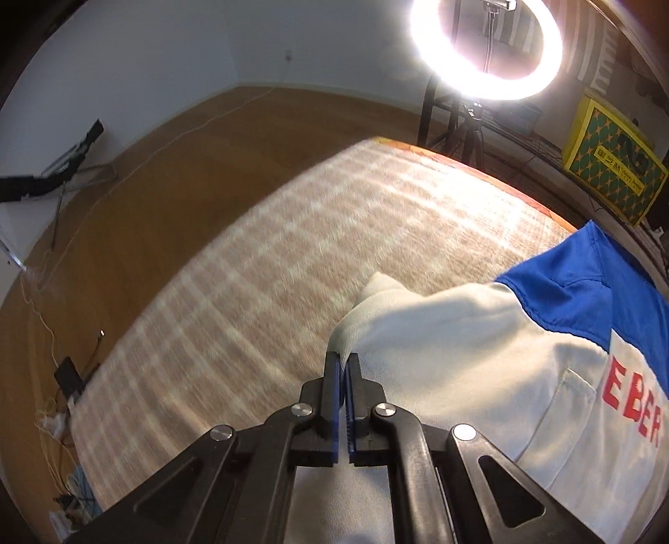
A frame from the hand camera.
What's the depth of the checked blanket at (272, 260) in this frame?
24.3 cm
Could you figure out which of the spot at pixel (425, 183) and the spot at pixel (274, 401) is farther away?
the spot at pixel (425, 183)
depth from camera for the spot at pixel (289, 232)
26.1 cm
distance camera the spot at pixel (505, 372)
14.0 cm
